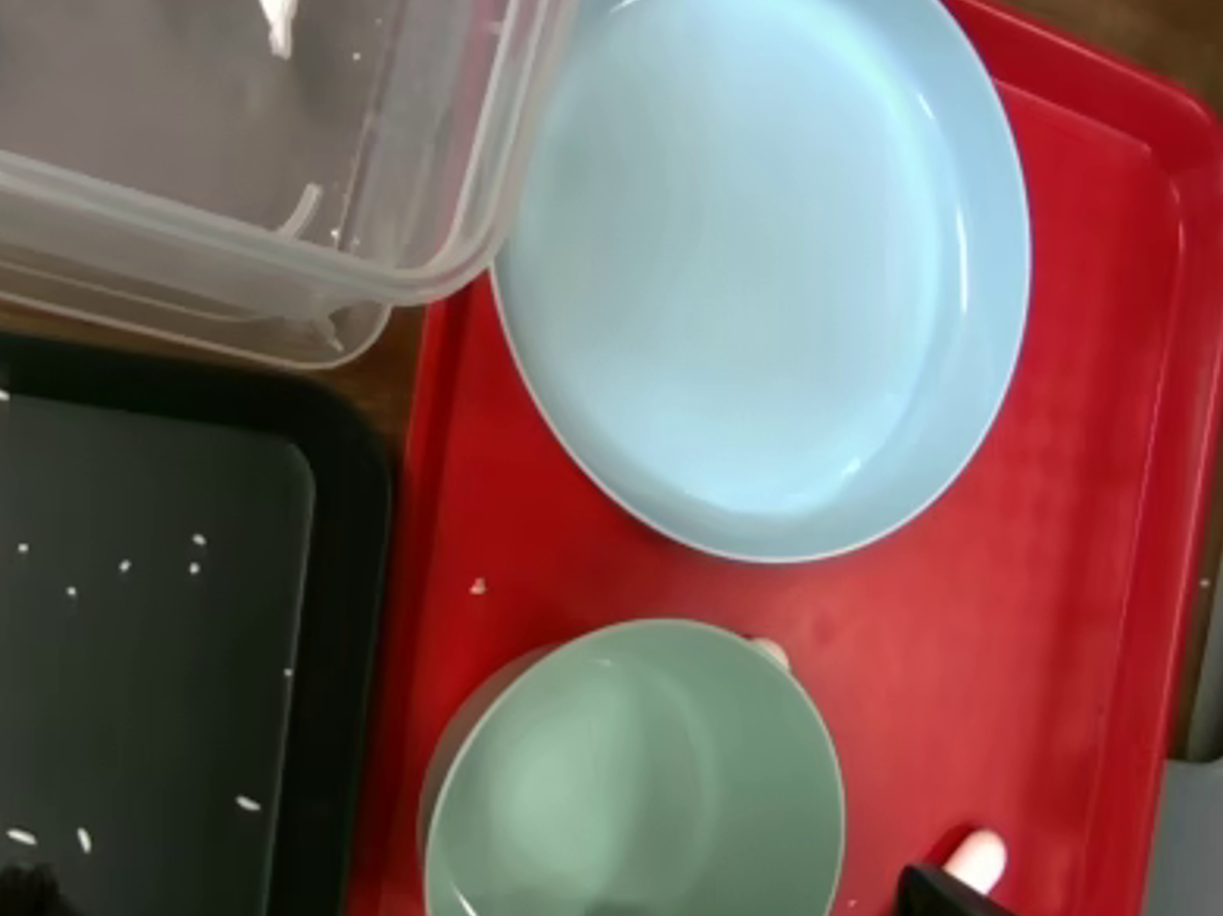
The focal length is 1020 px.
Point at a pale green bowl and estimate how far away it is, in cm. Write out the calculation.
Pixel: (633, 801)
Endpoints: (426, 893), (843, 810)
Apparent size = √((843 − 426)² + (893 − 810)²) = 425 px
Real size ≈ 11.7 cm
Depth = focal length × real size ÷ apparent size = 1020 × 11.7 ÷ 425 = 28.1 cm
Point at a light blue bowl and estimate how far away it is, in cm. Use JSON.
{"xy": [758, 273], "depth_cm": 30.8}
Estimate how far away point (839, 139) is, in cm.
31.3
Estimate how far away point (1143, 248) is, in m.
0.36
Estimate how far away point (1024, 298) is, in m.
0.32
